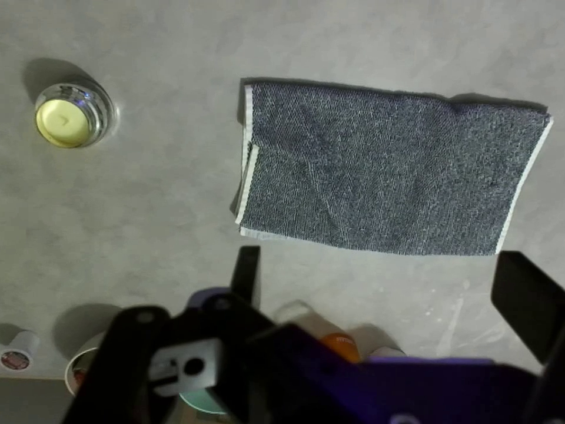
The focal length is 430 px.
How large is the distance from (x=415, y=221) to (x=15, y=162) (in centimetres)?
55.2

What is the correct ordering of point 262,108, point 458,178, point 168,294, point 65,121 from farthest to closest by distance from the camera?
point 168,294, point 458,178, point 262,108, point 65,121

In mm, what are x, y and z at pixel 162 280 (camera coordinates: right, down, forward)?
(-185, 107, 679)

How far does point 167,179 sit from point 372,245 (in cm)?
31.7

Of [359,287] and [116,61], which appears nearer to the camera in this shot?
[116,61]

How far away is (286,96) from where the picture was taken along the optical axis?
21.07 inches

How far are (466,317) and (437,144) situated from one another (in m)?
0.36

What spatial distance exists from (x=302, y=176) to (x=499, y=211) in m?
0.32

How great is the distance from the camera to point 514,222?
2.230ft

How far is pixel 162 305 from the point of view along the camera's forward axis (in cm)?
70.0

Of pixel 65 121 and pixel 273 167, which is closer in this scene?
pixel 65 121

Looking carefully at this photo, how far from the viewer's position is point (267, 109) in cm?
53.9

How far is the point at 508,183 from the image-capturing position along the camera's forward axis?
628 millimetres

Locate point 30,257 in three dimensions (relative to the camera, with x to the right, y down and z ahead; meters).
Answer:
(-0.363, 0.065, 0.643)

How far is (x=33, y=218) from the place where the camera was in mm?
613

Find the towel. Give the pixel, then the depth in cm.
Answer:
(389,177), 60.4 cm

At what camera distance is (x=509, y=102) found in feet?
1.90

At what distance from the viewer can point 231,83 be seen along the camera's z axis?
1.774 feet
